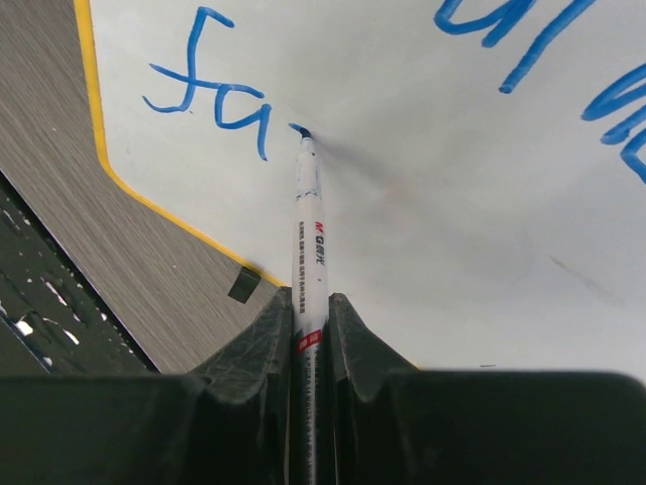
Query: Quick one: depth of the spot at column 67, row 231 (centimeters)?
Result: I'd estimate 29.3 centimeters.
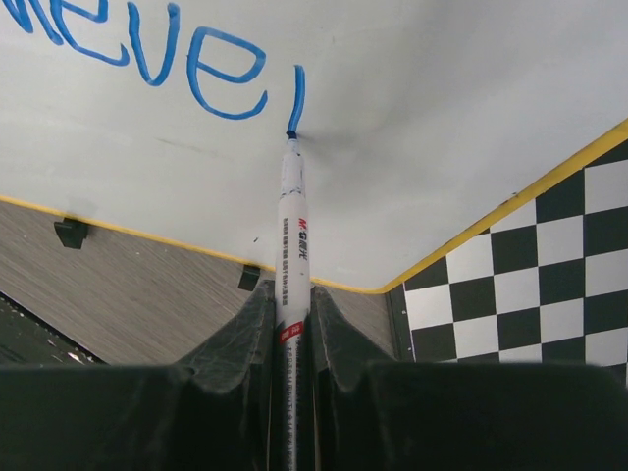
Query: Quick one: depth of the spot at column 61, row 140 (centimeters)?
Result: I'd estimate 20.9 centimeters.
